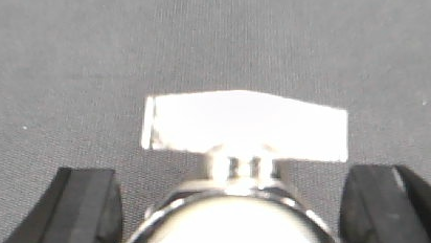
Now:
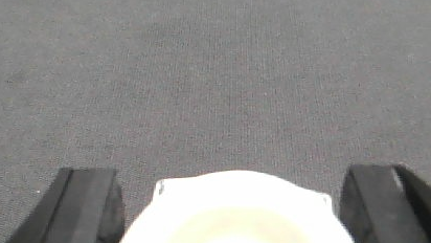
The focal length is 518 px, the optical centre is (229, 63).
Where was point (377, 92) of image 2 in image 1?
[396, 9]
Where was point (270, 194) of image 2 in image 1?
moved
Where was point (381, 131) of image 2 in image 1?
[398, 56]
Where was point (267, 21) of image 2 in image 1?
out of view
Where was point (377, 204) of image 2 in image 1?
on the gripper
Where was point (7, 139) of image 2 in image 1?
out of view
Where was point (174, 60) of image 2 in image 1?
out of view
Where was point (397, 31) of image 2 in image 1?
out of view
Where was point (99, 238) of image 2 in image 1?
on the gripper
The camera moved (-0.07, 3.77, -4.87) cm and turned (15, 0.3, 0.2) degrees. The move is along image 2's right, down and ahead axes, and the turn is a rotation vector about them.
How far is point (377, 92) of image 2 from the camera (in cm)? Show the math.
In image 1: (396, 9)
Lens distortion: small
With the camera's turn undone = (396, 9) rotated by (-15, -0.3, -0.2) degrees = (394, 145)
Parallax in y = 145 - 92 = 53 px
Pixels from centre = 145 - 63 = 82 px
Depth = (focal length * move down - pixels from centre * move ahead) / parallax = (518 * 3.77 - 82 * (-4.87)) / 53 = (1952.86 - (-399.34)) / 53 = 2352.2 / 53 = 44.4 cm
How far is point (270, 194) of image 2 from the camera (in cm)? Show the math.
In image 1: it moved, so can't triangulate
Depth by eye ≈ 10.1 cm
